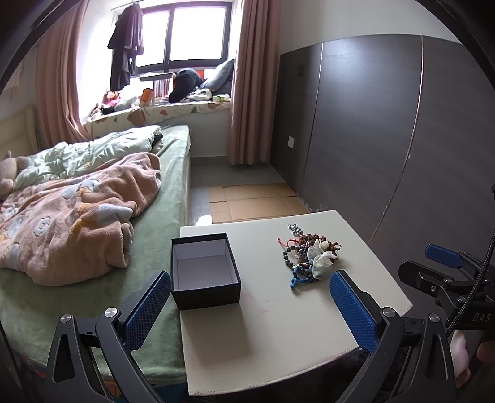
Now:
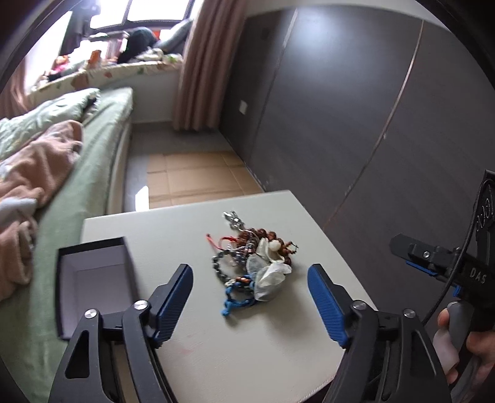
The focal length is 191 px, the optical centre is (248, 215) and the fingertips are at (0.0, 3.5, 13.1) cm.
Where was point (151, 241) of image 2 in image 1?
[237, 242]
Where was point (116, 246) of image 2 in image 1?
[220, 240]
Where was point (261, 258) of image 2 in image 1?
[316, 249]
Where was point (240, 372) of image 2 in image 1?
[301, 327]
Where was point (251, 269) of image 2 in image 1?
[310, 256]
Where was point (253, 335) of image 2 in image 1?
[311, 303]
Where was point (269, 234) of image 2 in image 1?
[321, 238]
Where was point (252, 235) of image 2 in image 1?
[309, 238]
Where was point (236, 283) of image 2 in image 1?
[300, 266]
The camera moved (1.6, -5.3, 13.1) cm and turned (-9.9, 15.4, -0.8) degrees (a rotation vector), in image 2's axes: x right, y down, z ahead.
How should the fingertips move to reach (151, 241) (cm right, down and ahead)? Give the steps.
In image 1: (237, 242)
Lens distortion: too large to triangulate
Estimated depth ≈ 26.4 cm
Right of the camera ≈ -14.9 cm
Down from the camera ≈ 4.0 cm
From the fingertips = (right, down, depth) - fingertips = (-14.9, 4.0, 26.4) - (0.0, 3.5, 13.1) = (-14.9, 0.5, 13.3) cm
Between the fingers? no
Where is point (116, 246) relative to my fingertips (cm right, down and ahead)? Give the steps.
In image 1: (220, 240)
Lens distortion: too large to triangulate
Estimated depth ≈ 19.3 cm
Right of the camera ≈ -16.4 cm
Down from the camera ≈ 3.8 cm
From the fingertips = (right, down, depth) - fingertips = (-16.4, 3.8, 19.3) - (0.0, 3.5, 13.1) = (-16.4, 0.3, 6.2) cm
Between the fingers? no
